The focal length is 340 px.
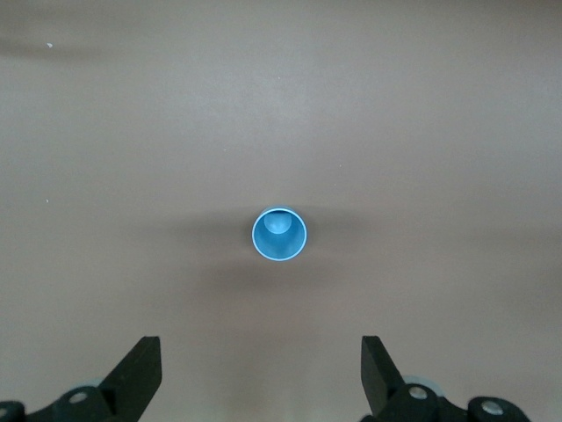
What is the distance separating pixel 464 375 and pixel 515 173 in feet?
1.323

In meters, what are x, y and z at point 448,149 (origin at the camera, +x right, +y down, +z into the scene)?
(0.279, -0.111, 0.573)

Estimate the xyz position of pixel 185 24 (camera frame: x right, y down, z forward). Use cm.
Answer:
(-14.9, -28.9, 51.2)

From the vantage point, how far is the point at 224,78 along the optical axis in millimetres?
532

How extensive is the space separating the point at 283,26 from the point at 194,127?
208 mm

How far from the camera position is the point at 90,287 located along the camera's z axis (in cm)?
59.6

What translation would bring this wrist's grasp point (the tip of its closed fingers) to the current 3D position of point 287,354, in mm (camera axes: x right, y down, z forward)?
(18, 203, 479)

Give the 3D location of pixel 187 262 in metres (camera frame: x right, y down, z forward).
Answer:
(-0.169, 0.083, 0.596)

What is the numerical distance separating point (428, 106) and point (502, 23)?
6.54 inches

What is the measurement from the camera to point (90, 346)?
62.1cm

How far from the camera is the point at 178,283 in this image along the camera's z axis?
60.3 centimetres

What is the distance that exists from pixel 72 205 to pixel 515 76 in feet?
2.496

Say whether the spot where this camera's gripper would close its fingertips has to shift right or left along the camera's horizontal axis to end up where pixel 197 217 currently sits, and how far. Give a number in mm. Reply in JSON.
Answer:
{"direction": "left", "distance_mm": 137}

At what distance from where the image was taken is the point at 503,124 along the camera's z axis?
568 mm

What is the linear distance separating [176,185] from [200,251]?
0.119m

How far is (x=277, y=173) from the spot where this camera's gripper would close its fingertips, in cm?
42.7

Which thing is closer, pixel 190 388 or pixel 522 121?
pixel 522 121

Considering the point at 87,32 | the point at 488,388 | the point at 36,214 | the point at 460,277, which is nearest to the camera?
the point at 87,32

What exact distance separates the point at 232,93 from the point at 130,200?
24.4 centimetres

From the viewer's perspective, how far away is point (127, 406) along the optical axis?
0.397ft

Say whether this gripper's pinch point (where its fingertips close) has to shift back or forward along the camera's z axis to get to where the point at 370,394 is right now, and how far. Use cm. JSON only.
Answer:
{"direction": "back", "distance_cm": 3.2}

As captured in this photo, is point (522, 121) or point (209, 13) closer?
point (209, 13)

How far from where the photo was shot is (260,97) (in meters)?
0.541

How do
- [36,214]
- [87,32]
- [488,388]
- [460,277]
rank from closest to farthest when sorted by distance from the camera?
[87,32] → [36,214] → [460,277] → [488,388]

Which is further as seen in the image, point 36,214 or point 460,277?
point 460,277

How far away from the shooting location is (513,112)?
0.564 metres

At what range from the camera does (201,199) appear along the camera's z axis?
57.4 centimetres
